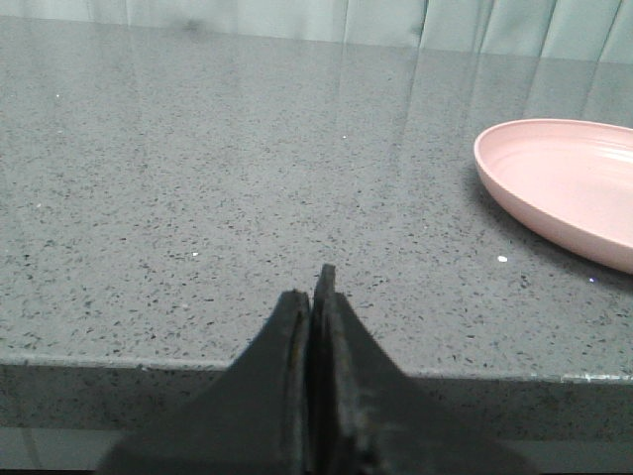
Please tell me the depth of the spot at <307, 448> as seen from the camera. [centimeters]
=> 9.3 centimeters
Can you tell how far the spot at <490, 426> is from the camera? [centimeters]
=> 19.6 centimeters
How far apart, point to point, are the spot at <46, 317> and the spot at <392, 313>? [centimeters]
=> 14.3 centimeters
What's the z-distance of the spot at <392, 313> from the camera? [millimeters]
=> 216 millimeters
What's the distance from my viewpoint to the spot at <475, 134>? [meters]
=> 0.422 meters
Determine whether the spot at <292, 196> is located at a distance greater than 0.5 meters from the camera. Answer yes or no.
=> No
